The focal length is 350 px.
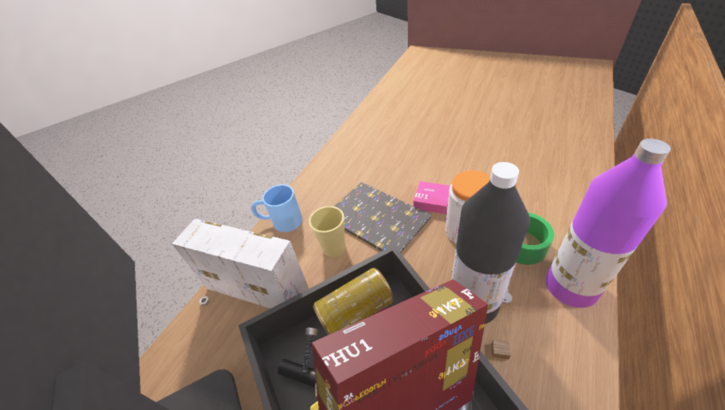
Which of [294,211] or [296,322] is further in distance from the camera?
[294,211]

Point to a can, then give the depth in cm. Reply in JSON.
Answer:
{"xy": [354, 301], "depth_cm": 55.2}

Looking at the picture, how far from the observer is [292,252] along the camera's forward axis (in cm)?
60.3

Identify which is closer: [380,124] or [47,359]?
[47,359]

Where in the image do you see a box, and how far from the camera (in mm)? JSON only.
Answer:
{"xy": [242, 263], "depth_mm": 565}

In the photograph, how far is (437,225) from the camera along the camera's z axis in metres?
0.771

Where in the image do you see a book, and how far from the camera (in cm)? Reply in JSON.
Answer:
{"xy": [380, 218], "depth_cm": 79.0}

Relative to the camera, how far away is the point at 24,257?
0.354 meters

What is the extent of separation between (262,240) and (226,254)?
0.063 m

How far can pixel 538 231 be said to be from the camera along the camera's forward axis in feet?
2.316

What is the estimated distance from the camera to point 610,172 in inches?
18.30

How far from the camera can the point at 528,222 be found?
45.2 cm

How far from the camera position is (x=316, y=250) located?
2.480 feet

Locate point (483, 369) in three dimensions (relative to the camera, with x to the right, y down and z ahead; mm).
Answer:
(171, 233, 494)

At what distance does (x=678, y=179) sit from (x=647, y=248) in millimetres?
176

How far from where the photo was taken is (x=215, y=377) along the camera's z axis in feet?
1.893

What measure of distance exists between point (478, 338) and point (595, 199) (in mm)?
249

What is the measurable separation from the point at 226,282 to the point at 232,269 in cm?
7.2

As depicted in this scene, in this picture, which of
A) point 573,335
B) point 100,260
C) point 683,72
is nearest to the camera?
point 100,260

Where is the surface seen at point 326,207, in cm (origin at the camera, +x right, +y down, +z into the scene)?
(-7.4, 0.6, 71.3)
